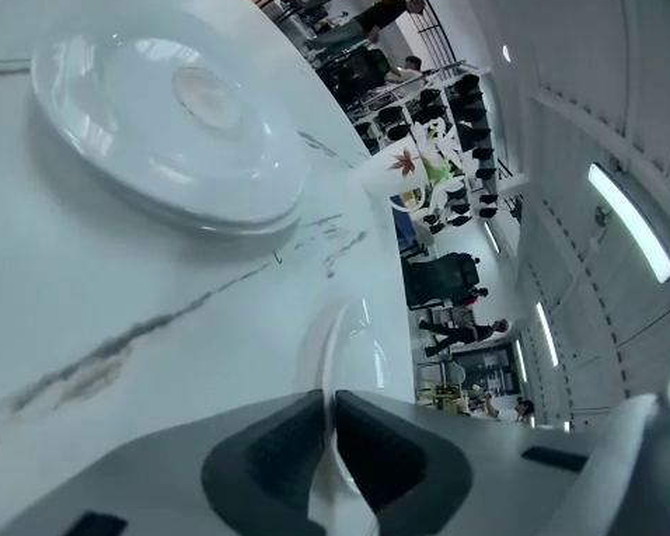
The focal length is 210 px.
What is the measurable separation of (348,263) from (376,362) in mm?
90

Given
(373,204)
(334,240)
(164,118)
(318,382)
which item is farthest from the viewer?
(373,204)

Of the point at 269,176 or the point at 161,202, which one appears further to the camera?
the point at 269,176

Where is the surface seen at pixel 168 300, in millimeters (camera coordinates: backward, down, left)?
(-69, 12, 65)

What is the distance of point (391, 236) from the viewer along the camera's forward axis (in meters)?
0.392

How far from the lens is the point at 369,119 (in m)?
1.996

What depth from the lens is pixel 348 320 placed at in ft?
0.493

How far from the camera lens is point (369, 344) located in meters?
0.163

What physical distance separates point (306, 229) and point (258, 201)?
0.048 meters

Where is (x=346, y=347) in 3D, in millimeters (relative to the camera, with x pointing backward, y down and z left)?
(-139, 54, -8)

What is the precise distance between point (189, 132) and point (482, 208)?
11.452 ft

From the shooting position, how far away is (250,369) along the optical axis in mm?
92

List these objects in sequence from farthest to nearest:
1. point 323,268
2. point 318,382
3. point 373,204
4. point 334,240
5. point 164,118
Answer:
1. point 373,204
2. point 334,240
3. point 323,268
4. point 318,382
5. point 164,118

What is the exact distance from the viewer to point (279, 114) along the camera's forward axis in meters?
0.153

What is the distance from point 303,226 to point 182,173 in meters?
0.080

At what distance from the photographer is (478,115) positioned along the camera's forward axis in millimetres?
1758

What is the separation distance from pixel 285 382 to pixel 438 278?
2393 millimetres

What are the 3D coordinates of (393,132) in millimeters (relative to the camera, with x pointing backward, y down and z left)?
(-2084, -1476, -635)

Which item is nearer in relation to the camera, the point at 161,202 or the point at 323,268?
the point at 161,202

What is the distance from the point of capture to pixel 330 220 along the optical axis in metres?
0.184

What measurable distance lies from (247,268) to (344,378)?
9.2cm

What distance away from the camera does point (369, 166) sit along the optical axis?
0.992 feet

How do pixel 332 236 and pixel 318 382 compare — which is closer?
pixel 318 382
